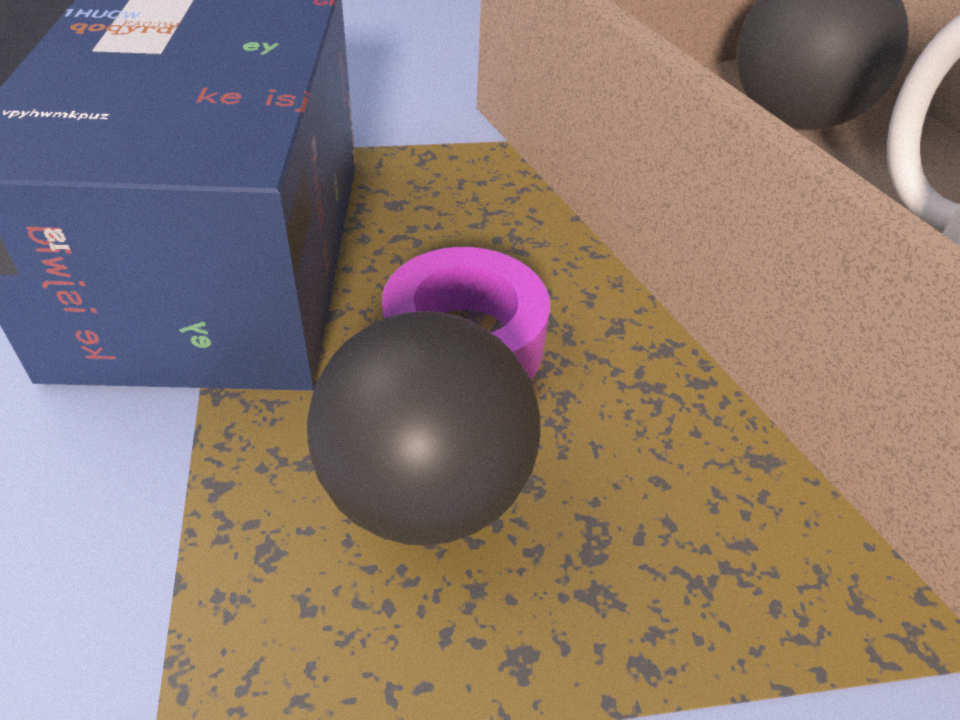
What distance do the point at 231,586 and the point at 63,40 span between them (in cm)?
16.7

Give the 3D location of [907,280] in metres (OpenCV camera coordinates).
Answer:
(0.097, -0.018, 0.179)

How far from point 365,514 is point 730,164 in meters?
0.138

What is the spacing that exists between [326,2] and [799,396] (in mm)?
194

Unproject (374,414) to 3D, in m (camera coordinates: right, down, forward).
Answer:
(-0.022, 0.012, 0.166)

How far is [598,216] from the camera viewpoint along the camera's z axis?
0.291 meters

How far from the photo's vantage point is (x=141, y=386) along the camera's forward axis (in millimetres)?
234

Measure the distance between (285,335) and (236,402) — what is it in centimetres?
3.0

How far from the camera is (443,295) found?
257 millimetres

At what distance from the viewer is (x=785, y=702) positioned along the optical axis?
180mm

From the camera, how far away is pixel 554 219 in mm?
302

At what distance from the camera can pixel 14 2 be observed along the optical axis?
6.962ft

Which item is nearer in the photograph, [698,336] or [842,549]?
[842,549]

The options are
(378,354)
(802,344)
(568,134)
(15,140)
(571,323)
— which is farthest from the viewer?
(568,134)

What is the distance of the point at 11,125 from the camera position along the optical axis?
7.82 inches

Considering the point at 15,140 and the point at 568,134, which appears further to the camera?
the point at 568,134

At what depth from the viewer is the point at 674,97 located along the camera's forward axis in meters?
0.232

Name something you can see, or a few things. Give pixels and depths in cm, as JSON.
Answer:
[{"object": "ball", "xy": [423, 428], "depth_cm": 16.5}]
